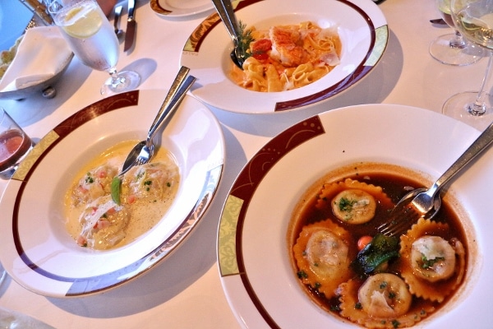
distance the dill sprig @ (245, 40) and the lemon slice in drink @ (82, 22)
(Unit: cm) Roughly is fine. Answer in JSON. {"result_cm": 22}
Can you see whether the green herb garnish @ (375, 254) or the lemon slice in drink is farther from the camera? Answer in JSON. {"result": "lemon slice in drink"}
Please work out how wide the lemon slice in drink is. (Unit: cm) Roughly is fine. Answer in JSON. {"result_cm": 5}
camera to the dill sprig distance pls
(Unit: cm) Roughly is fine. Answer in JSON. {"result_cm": 77}
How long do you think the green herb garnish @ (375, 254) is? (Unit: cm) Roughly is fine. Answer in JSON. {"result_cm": 5}
